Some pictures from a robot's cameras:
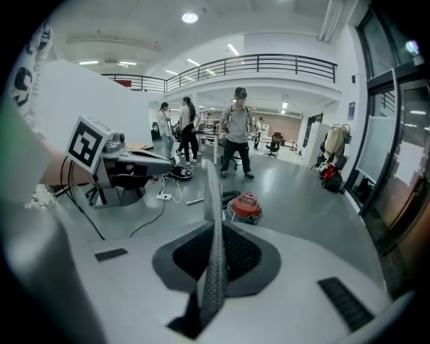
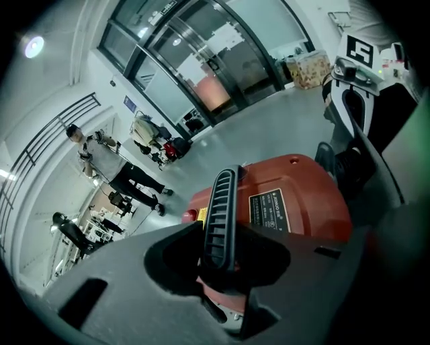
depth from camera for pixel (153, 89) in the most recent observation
188 cm
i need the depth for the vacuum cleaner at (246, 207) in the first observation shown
75 cm
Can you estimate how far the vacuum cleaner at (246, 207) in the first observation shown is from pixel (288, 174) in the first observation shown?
222 cm
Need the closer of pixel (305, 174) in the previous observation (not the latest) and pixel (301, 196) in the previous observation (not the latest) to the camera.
pixel (301, 196) in the previous observation (not the latest)
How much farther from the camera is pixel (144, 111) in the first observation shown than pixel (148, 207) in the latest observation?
147 cm
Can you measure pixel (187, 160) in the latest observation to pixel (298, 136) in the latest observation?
176 cm
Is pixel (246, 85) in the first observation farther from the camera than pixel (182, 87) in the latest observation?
yep
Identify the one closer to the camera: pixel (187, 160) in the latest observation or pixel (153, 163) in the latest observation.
pixel (187, 160) in the latest observation
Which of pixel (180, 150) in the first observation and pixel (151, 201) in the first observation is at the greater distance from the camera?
pixel (180, 150) in the first observation
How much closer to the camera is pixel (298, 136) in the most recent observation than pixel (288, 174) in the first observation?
164 cm
